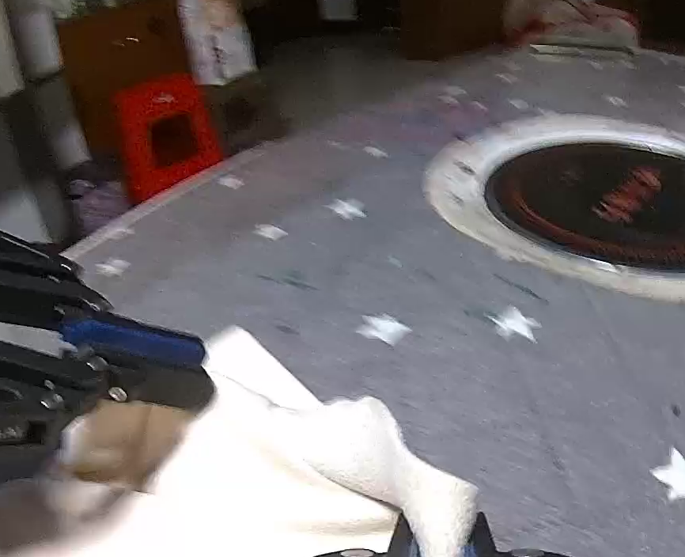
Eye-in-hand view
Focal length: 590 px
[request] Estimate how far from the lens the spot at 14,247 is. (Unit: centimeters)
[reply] 22.4 centimeters
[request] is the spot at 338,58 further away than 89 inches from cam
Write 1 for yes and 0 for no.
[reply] 1
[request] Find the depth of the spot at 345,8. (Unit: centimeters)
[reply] 459.6 centimeters
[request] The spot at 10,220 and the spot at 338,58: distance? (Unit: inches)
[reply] 112.5 inches
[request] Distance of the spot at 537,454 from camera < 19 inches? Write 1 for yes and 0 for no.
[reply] 1
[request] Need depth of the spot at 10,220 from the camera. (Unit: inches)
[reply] 69.8 inches
